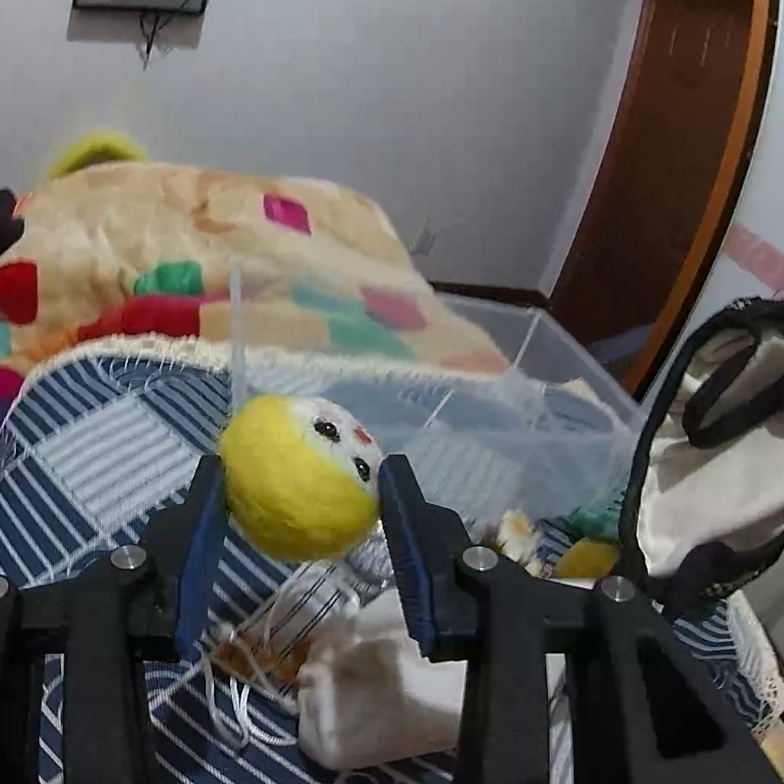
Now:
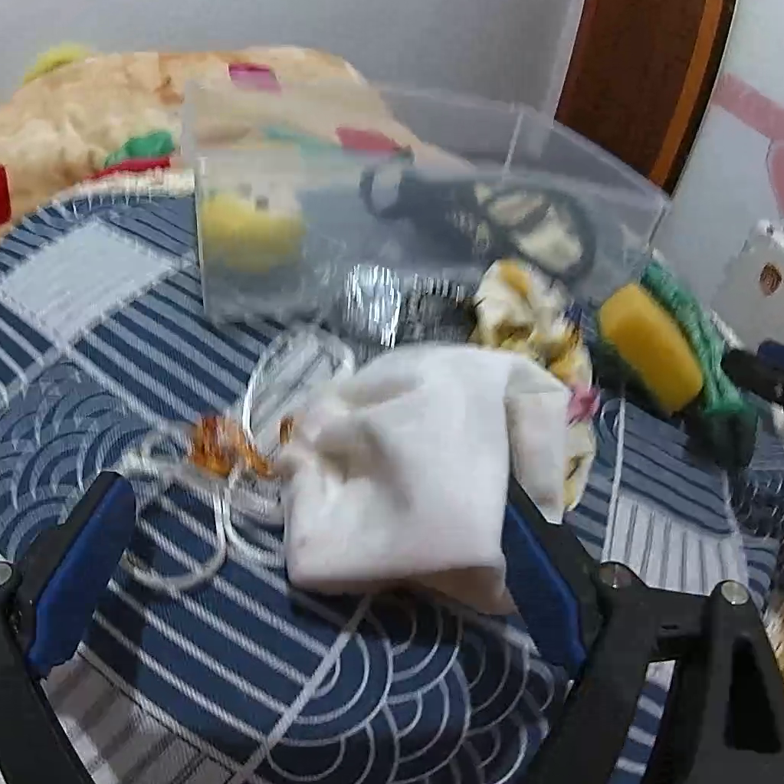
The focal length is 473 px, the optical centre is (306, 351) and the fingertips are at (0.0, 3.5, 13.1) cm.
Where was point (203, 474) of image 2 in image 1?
[226, 671]
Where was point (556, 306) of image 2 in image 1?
[533, 548]
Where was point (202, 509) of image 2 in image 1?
[224, 701]
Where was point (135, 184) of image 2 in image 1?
[169, 347]
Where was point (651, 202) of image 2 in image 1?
[614, 435]
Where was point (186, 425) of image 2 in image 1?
[211, 627]
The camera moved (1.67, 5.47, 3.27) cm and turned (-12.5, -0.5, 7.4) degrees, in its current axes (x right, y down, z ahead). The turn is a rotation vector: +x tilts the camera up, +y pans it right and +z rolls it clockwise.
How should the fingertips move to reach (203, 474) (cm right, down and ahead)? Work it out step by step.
Same point in image 1: (226, 671)
Lens distortion: too large to triangulate
Depth ≈ 14.7 cm
Right of the camera ≈ -3.3 cm
Down from the camera ≈ 4.0 cm
Offset = (right, down, depth) − fingertips = (-3.3, 4.0, 14.7) − (0.0, 3.5, 13.1) = (-3.3, 0.5, 1.6) cm
Between the fingers? maybe
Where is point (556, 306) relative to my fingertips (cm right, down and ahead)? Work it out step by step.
Same point in image 1: (533, 548)
Lens distortion: too large to triangulate
Depth ≈ 15.7 cm
Right of the camera ≈ 9.2 cm
Down from the camera ≈ -1.6 cm
Offset = (right, down, depth) − fingertips = (9.2, -1.6, 15.7) − (0.0, 3.5, 13.1) = (9.2, -5.1, 2.6) cm
Between the fingers? no
